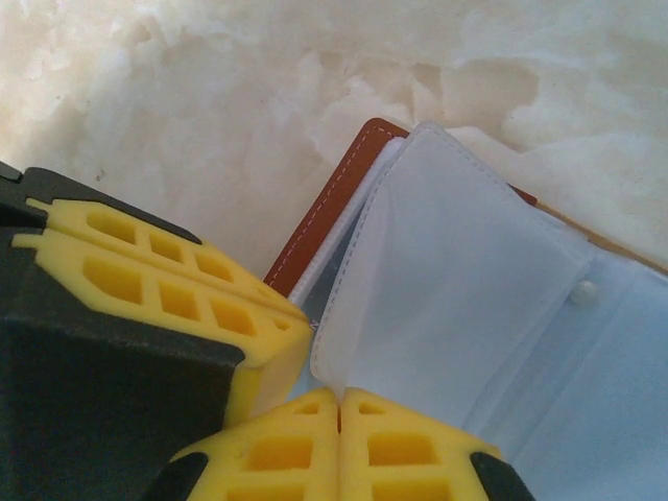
Input: What distance is pixel x=400, y=451 from the camera at?
1. 7.2 cm
2. 2.5 cm
3. 12.0 cm
4. 4.3 cm
Output: 1
Input: Which is closer to where the photo was taken from, pixel x=542, y=320 or pixel x=376, y=156?
1. pixel x=376, y=156
2. pixel x=542, y=320
Output: 2
Input: Guess how far pixel x=221, y=177 is from the lens.
1. 33.0 cm
2. 15.8 cm
3. 144.9 cm
4. 69.2 cm
Output: 2
Input: In this image, which is closer: pixel x=412, y=98 or pixel x=10, y=143?
1. pixel x=10, y=143
2. pixel x=412, y=98
Output: 2
Input: So is pixel x=21, y=174 further from the camera than 6 cm, would you say?
1. No
2. Yes
Output: 2
